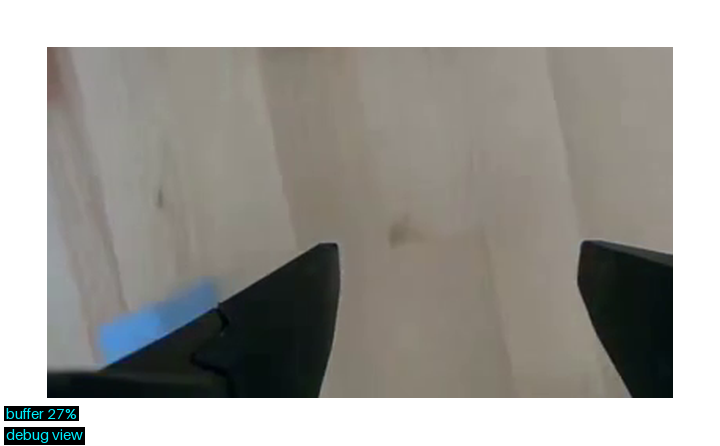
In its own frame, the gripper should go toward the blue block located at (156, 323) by 11.9 cm to the left and 7.2 cm down.
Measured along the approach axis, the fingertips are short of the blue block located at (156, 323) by 7.9 cm.
